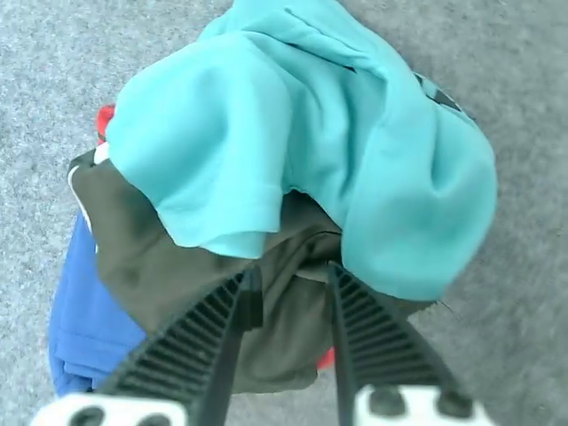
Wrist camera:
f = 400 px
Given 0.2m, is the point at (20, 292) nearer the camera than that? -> no
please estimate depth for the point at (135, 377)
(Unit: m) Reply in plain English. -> The point at (135, 377) has a depth from the camera of 0.084m.
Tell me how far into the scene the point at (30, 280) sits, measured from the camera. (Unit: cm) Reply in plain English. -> The z-distance from the camera to the point at (30, 280) is 29.5cm.
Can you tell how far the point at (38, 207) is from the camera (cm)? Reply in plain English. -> Along the camera's viewing axis, the point at (38, 207) is 28.7cm out.
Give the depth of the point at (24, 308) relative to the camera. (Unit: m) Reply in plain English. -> The estimated depth of the point at (24, 308) from the camera is 0.297m.
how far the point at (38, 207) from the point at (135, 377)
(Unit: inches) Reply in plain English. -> The actual distance between the point at (38, 207) and the point at (135, 377) is close to 9.8in.
